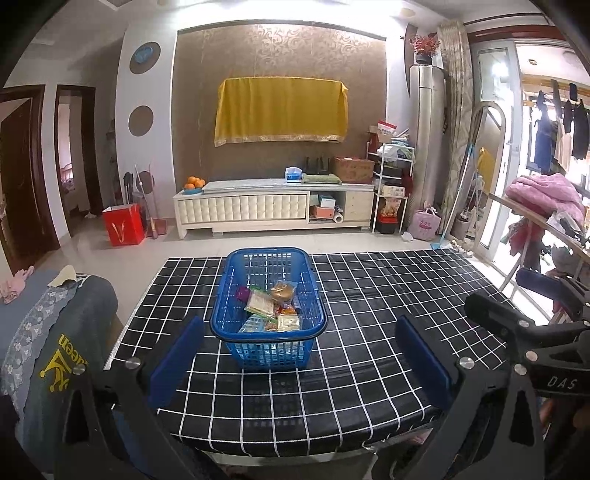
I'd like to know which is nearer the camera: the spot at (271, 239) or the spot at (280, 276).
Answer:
That's the spot at (280, 276).
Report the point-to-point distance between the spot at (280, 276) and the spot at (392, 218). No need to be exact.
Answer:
The distance is about 6 feet.
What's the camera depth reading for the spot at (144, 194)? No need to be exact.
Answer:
The depth is 6 feet.
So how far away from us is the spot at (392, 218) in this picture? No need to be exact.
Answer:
Approximately 6 feet.
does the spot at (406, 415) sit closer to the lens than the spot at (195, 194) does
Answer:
Yes
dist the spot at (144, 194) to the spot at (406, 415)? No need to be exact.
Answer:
8 feet or so.
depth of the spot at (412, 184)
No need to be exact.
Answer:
Its depth is about 6 feet.
